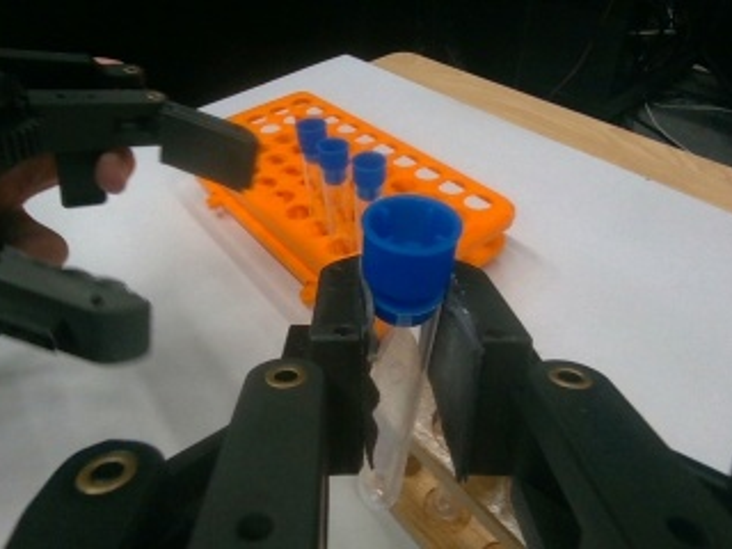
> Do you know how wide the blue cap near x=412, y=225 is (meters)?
0.013 meters
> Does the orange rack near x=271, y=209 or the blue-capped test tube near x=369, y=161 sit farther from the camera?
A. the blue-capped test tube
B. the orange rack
B. the orange rack
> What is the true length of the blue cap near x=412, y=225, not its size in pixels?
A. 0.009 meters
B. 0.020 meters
B. 0.020 meters
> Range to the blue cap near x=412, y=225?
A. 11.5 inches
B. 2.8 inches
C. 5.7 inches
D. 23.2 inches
B. 2.8 inches
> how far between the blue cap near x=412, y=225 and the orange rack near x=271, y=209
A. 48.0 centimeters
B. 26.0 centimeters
B. 26.0 centimeters
